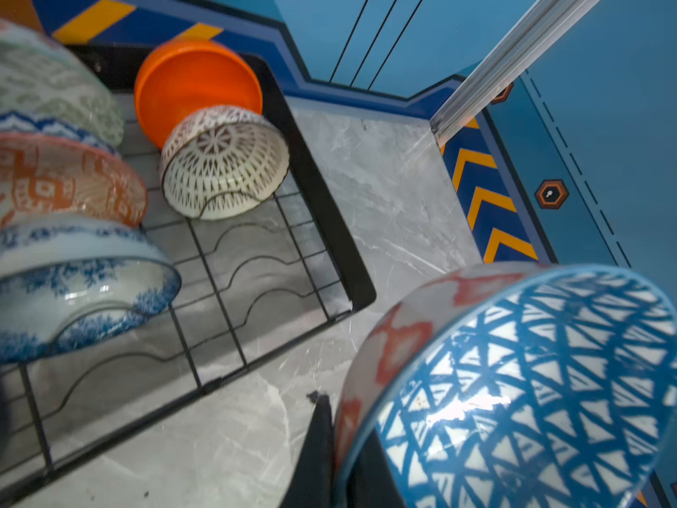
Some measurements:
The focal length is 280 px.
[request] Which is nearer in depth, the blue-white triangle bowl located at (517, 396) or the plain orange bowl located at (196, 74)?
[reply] The blue-white triangle bowl
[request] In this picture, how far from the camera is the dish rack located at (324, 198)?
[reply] 30.2 cm
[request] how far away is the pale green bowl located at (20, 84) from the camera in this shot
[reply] 17.2 cm
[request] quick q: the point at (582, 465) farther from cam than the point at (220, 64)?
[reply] No
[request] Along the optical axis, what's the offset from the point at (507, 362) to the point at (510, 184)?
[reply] 37.1 cm
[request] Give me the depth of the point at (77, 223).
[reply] 15.9 cm
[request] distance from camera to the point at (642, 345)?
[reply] 10.1 cm
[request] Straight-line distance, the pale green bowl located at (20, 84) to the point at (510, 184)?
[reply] 59.1 cm
